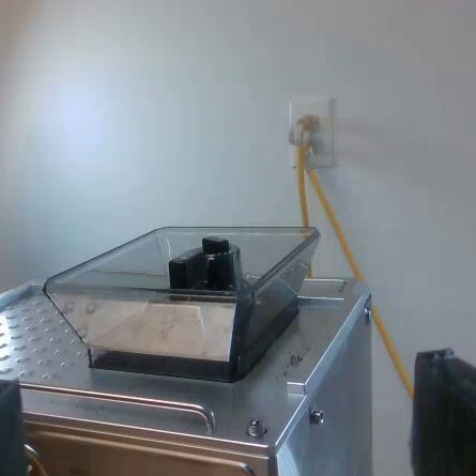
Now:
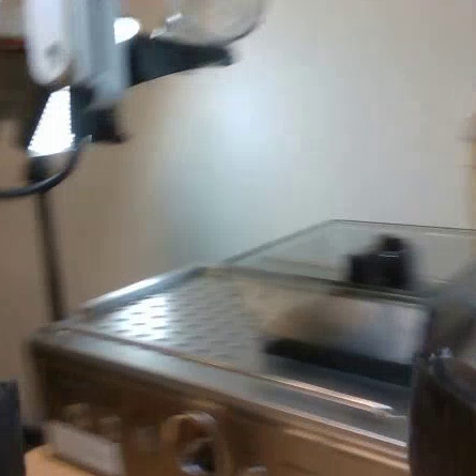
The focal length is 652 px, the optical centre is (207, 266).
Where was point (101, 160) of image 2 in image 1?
out of view
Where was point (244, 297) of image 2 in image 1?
[68, 313]
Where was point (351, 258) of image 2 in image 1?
[176, 264]
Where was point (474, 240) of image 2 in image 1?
[287, 236]
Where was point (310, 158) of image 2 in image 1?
[147, 169]
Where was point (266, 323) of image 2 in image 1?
[94, 337]
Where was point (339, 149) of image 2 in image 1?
[173, 158]
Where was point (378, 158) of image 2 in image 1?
[210, 165]
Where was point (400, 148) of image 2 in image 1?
[230, 154]
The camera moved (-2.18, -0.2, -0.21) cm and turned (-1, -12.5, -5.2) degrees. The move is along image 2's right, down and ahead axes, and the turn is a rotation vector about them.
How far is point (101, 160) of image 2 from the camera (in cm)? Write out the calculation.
Same point in image 1: out of view, so can't triangulate
Depth by eye ≈ 162.0 cm
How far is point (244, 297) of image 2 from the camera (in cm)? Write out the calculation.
Same point in image 1: (68, 313)
Lens distortion: small
Without the rotation = (68, 313) rotated by (1, 12.5, 5.2) degrees = (209, 295)
Shift in x = 209 − 244 = -35 px
Pixels from centre = 209 − 207 = 2 px
Depth = (focal length × move right − pixels from centre × move ahead) / shift = (652 × (-2.18) − 2 × (-0.21)) / (-35) = (-1421.36 − (-0.42)) / (-35) = -1420.94 / (-35) = 40.6 cm
